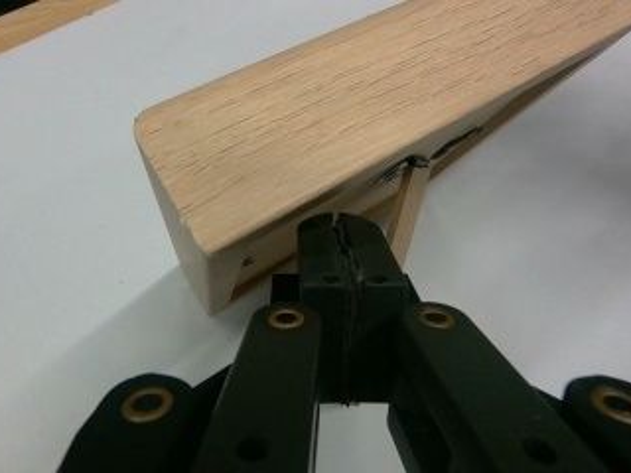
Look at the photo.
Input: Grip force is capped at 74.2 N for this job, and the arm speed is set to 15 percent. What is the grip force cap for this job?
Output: The grip force is capped at 74.2 N.
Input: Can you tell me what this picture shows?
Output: A black two-fingered gripper is held up against the side of a light wooden object lying on a white surface.
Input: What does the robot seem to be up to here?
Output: Handling a wooden object
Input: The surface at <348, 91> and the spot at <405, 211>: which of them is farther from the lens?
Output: spot at <405, 211>
